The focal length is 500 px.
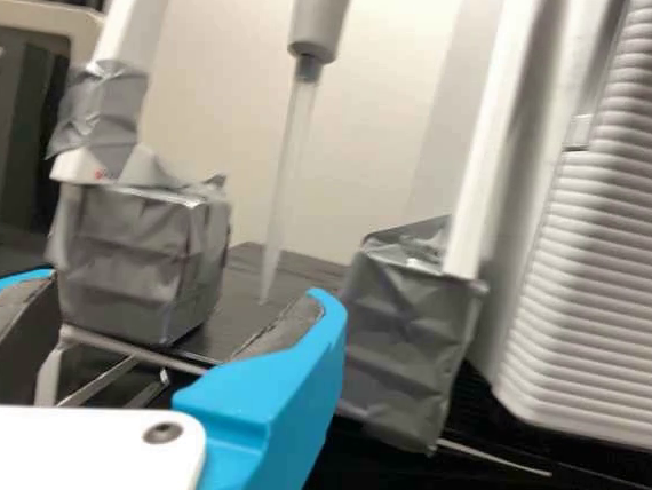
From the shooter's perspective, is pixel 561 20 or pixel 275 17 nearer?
pixel 561 20

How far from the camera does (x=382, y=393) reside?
328mm

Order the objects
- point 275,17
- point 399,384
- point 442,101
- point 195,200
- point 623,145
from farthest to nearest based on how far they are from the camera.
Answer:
point 275,17 > point 442,101 > point 195,200 > point 399,384 > point 623,145

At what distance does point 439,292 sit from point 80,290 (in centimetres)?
26.5

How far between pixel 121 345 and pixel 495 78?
32.5 centimetres

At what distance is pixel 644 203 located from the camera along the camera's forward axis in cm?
27.6

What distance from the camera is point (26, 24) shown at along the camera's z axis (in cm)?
37.1

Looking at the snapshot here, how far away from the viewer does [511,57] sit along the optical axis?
31.5 cm

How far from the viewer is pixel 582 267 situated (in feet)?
0.926

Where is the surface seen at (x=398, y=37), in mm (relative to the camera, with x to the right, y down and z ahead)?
(120, -344, 837)

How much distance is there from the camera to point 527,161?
1.135 feet

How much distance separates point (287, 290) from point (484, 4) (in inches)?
14.66

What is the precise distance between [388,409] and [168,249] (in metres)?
0.192

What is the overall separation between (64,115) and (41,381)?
0.211m

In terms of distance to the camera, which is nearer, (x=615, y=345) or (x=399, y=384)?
(x=615, y=345)

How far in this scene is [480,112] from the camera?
315mm

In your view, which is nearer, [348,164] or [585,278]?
[585,278]

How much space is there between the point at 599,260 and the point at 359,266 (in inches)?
5.35

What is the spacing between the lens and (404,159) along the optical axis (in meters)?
0.854

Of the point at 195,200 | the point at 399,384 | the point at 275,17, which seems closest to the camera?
the point at 399,384

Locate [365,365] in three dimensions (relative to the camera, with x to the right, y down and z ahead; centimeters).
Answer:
(2.6, 8.0, 32.8)

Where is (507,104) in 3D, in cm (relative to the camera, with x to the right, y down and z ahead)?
(11.2, -8.7, 31.2)

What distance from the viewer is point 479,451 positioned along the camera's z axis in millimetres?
354
